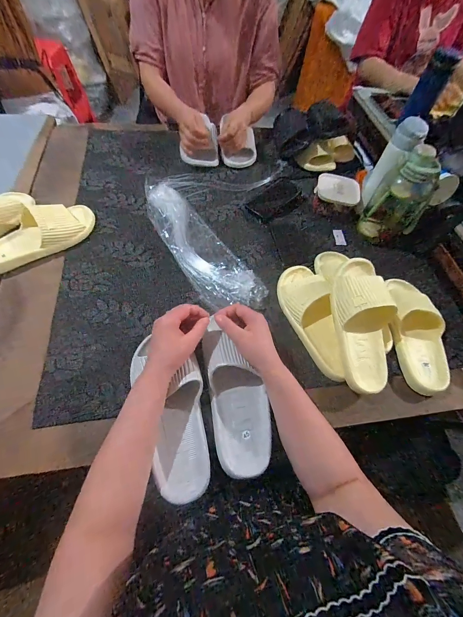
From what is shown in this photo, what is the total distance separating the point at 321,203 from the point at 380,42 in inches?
32.79

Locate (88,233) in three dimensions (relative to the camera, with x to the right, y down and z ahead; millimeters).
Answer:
(-328, -174, 637)

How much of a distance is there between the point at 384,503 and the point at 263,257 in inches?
19.34

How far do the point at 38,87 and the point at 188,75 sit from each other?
64.7cm

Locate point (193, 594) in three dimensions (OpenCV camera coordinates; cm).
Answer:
(-3.1, 23.6, 22.8)

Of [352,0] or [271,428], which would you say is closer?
[271,428]

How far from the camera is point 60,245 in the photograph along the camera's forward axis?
1.977ft

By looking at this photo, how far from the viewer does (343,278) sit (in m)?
0.511

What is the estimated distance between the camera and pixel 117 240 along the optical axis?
64.4 cm

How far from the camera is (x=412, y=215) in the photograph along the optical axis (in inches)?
25.88

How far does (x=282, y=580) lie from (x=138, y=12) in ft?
4.112

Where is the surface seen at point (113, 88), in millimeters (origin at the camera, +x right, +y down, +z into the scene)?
(-881, -1645, 2067)

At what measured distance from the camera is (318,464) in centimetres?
39.0

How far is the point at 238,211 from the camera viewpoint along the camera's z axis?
0.732 m

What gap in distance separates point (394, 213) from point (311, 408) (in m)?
0.512

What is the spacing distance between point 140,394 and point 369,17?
1.510m

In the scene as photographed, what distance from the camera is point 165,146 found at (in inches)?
34.04

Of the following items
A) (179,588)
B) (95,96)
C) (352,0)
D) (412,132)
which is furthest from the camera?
(95,96)

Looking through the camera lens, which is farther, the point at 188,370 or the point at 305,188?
the point at 305,188

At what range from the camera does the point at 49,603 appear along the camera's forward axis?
267 mm

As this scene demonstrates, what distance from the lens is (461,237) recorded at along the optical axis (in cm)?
61.4

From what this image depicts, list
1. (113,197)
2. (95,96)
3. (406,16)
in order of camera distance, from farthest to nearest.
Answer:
(95,96), (406,16), (113,197)
